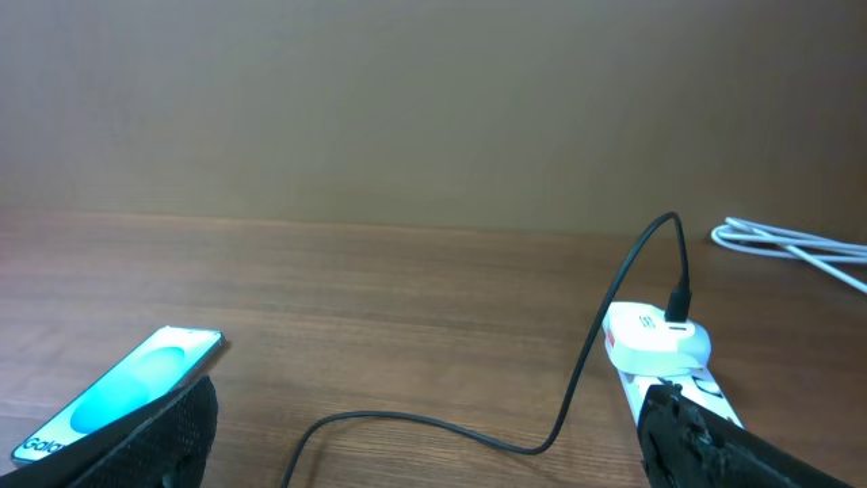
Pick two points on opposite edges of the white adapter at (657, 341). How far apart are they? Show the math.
True span ≈ 5.3 cm
Opposite edges: (657, 308), (657, 376)
Apparent span = 376 - 308 = 68 px
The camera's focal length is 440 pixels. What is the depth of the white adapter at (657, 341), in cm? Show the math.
Depth = focal length × true span / apparent span = 440 × 5.3 / 68 = 34.3 cm
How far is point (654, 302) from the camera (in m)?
0.470
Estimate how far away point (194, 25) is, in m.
0.566
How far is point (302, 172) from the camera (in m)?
0.640
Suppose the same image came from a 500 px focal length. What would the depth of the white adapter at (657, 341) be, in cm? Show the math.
Depth = focal length × true span / apparent span = 500 × 5.3 / 68 = 39.0 cm
